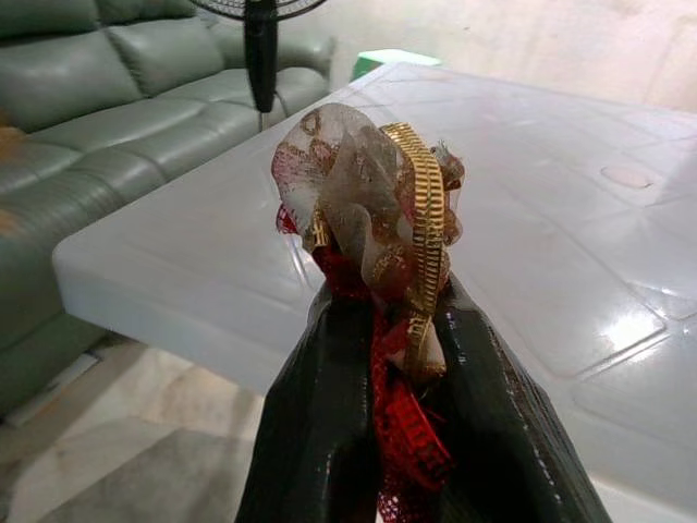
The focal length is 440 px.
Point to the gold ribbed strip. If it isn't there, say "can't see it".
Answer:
(429, 211)
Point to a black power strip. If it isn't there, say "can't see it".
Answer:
can't see it
